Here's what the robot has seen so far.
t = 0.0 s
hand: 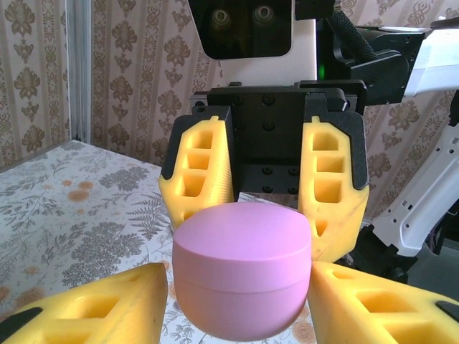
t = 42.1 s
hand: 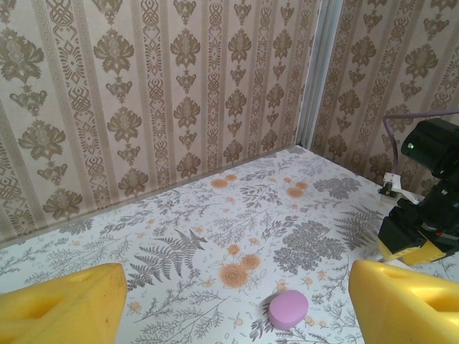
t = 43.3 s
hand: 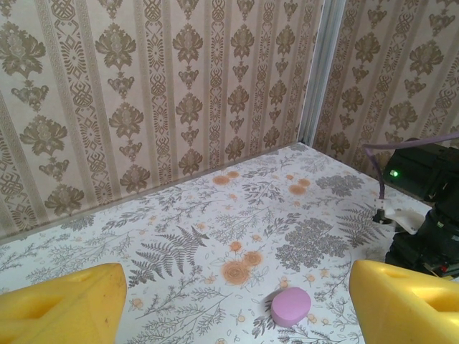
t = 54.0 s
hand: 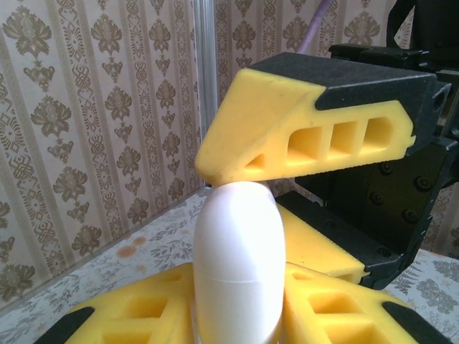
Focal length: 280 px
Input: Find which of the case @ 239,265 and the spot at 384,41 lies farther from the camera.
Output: the spot at 384,41
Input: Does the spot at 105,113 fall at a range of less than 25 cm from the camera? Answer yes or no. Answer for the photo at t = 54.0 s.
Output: no
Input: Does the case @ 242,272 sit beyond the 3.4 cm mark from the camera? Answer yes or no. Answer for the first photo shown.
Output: yes
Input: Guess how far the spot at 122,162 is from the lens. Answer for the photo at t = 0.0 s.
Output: about 73.4 cm
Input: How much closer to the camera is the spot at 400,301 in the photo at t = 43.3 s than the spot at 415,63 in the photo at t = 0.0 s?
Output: 17.0 cm
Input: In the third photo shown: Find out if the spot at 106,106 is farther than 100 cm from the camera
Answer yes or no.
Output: no
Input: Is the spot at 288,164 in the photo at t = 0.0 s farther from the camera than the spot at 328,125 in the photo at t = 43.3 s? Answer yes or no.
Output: no
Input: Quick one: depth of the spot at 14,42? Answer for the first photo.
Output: about 56.7 cm
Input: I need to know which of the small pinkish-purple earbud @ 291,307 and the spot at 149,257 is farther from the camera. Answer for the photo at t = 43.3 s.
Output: the spot at 149,257
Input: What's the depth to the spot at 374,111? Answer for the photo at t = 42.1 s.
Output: about 73.9 cm
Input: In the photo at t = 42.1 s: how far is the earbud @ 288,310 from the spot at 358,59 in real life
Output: about 65.3 cm
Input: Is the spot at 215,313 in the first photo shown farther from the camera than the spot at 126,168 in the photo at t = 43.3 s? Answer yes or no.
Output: no
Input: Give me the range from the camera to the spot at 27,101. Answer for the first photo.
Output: about 63.7 cm
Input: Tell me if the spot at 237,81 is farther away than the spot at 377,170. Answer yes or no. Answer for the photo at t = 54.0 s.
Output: no
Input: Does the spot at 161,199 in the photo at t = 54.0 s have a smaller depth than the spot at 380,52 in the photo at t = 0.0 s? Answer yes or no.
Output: no
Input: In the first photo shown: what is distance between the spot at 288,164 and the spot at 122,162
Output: about 65.5 cm
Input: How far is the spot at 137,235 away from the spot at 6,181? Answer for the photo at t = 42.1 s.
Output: about 23.6 cm
